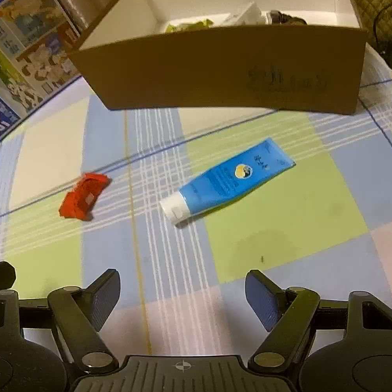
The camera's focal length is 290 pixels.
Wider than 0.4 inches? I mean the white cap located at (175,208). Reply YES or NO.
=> YES
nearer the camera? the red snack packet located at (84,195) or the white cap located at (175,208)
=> The white cap, it seems.
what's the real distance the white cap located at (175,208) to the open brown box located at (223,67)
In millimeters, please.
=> Roughly 158 millimeters in a straight line.
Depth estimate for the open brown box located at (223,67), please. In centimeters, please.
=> The camera is 28.6 centimeters from the open brown box located at (223,67).
